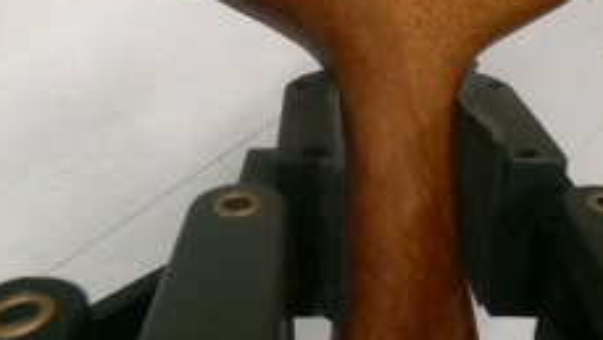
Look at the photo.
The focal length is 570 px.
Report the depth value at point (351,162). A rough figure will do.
about 10 cm
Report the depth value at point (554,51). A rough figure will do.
about 26 cm
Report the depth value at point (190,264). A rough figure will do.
about 7 cm
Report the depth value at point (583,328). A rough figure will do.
about 7 cm
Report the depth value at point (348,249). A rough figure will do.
about 9 cm
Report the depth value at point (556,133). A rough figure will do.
about 24 cm
